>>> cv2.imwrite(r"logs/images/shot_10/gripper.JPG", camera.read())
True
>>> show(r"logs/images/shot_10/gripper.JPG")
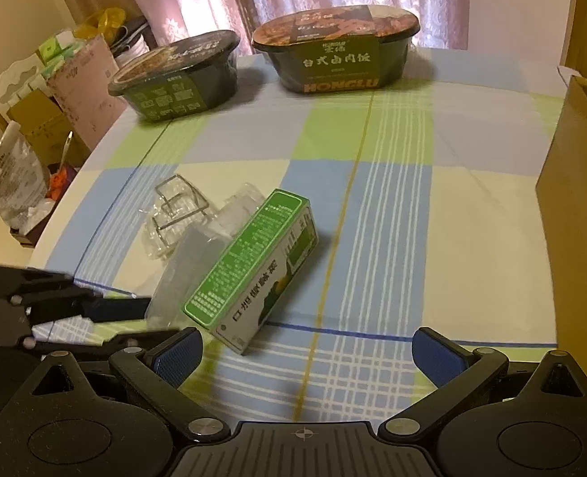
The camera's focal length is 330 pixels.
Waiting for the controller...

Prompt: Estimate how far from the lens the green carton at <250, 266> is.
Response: Approximately 216 mm.

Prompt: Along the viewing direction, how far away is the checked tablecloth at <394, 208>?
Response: Approximately 283 mm.

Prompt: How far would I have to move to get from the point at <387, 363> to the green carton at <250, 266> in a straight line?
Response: Approximately 114 mm.

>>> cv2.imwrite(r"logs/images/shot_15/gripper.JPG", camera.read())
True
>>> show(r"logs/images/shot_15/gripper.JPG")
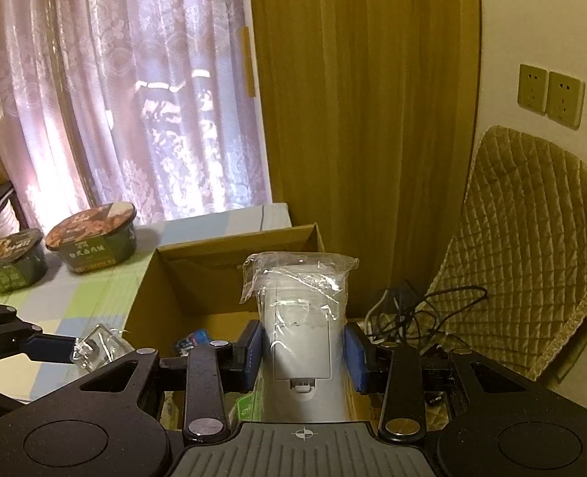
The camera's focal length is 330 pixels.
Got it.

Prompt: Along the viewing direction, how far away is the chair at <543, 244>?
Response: Approximately 462 mm.

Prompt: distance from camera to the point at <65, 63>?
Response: Approximately 1085 mm.

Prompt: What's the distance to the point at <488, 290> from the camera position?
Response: Approximately 623 mm.

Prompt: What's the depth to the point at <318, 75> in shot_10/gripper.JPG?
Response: Approximately 377 mm.

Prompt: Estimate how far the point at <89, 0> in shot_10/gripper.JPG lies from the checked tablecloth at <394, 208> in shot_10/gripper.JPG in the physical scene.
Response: Approximately 1834 mm.

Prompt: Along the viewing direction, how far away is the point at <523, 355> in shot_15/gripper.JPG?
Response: Approximately 482 mm.

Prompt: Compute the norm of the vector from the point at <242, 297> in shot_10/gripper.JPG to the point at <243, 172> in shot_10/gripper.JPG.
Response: Approximately 175 mm.

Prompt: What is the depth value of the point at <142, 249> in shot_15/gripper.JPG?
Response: Approximately 633 mm.

